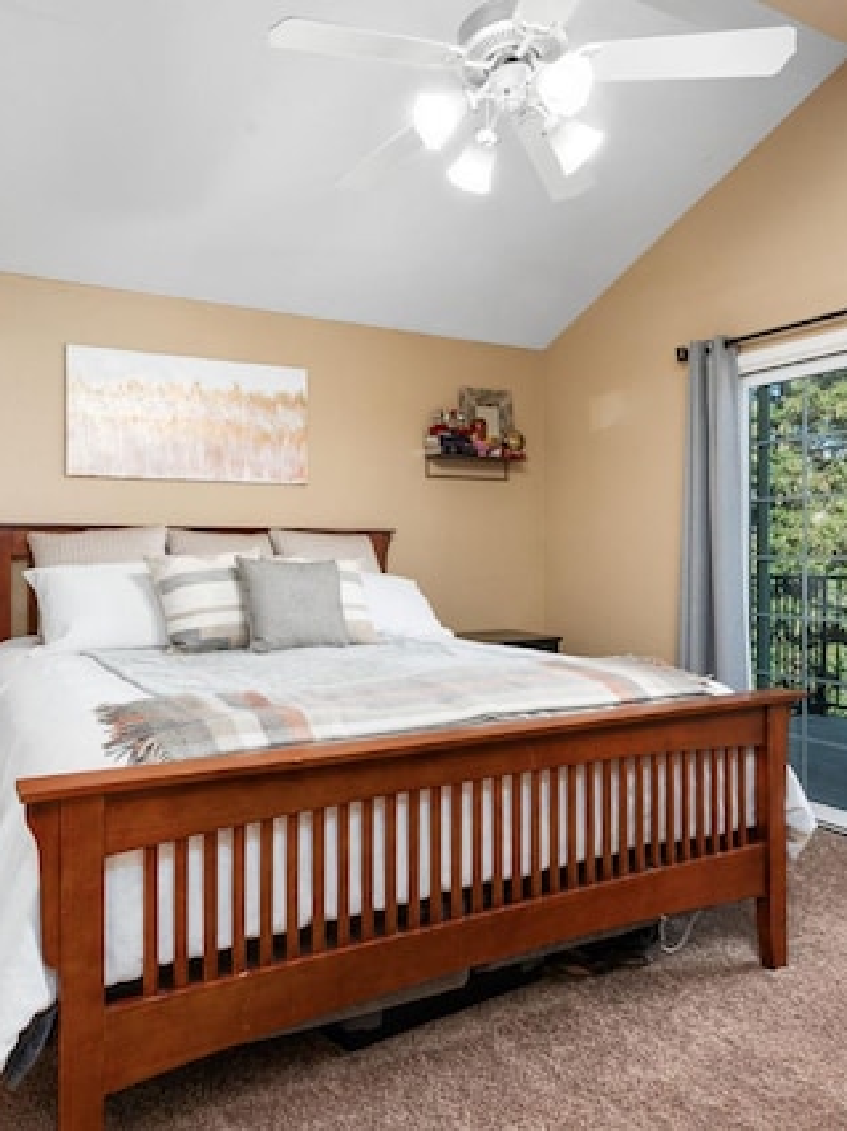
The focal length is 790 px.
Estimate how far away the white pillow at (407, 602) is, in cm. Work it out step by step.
Endpoints: (360, 576), (452, 637)
Actual size ≈ 46.6 cm
Size in pixels = √((452 − 360)² + (637 − 576)²) = 110 px
Depth = focal length × actual size ÷ size in pixels = 790 × 46.6 ÷ 110 = 334.7 cm
